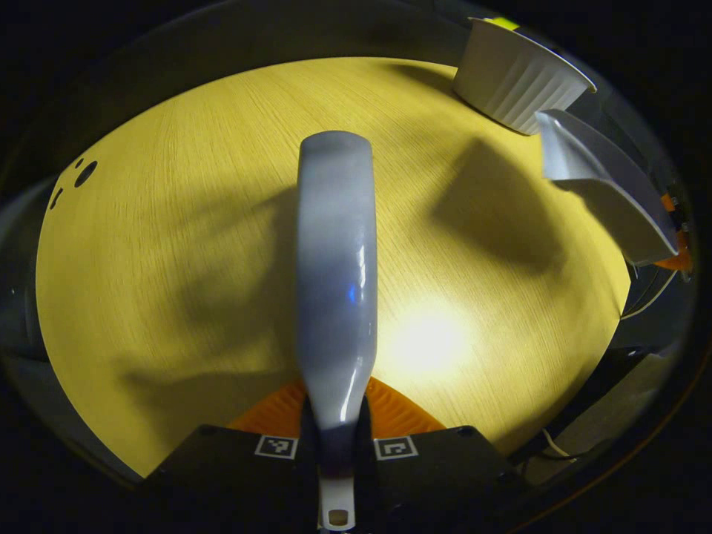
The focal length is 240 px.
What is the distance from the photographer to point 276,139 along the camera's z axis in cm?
15.5

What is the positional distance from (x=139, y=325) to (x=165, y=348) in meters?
0.027

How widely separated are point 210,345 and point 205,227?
0.273 feet

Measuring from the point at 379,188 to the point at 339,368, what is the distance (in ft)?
0.431

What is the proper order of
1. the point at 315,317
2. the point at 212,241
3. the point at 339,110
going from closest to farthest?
the point at 315,317, the point at 212,241, the point at 339,110

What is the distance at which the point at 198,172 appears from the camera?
13.6 centimetres

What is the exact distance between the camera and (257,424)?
0.230ft

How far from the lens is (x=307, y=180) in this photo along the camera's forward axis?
0.317ft

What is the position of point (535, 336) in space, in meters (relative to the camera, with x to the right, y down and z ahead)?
(0.150, 0.063, 0.147)

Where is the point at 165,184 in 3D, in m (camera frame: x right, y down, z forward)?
(-0.145, -0.075, 0.128)

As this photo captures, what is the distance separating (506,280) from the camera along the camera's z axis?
158 millimetres

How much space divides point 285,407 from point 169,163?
21.6cm

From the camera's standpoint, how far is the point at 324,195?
0.313 feet

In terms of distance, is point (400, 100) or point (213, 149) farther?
point (400, 100)

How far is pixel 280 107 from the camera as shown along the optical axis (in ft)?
0.558

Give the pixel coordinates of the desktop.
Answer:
[429,341]

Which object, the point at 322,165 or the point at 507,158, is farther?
the point at 507,158

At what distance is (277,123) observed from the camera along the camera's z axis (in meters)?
0.162
